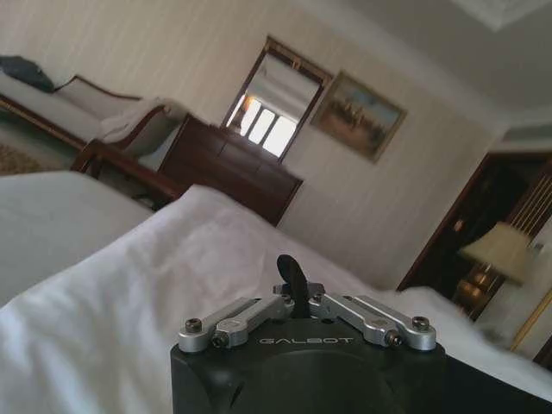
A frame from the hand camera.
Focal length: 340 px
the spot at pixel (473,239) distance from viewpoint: 135.5 inches
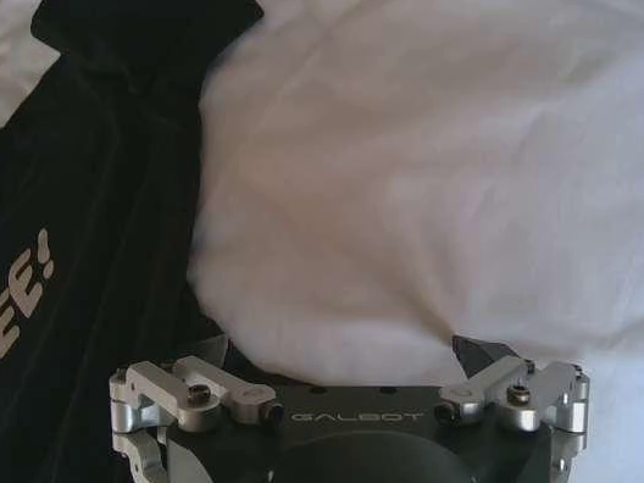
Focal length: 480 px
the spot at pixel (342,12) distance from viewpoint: 11.0 inches
